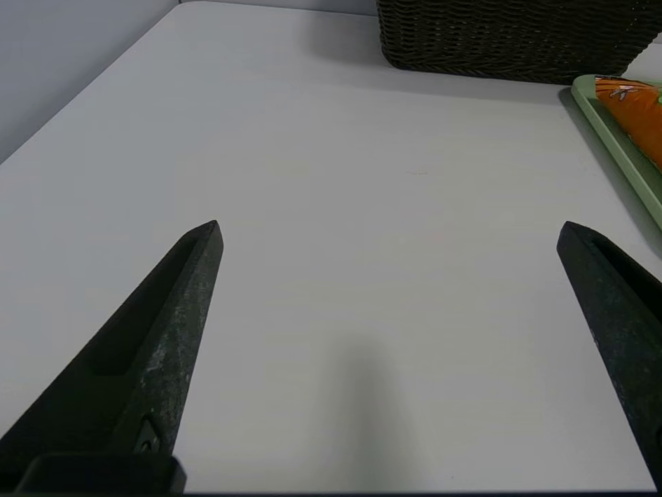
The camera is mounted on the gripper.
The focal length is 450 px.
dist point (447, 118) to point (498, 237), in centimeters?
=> 14.5 cm.
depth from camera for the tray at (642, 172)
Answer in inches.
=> 12.7 in.
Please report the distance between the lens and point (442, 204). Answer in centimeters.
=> 29.1 cm.
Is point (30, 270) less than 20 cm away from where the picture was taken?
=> No.
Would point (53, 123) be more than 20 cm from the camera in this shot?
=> Yes.
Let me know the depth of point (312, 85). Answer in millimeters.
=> 407 mm.
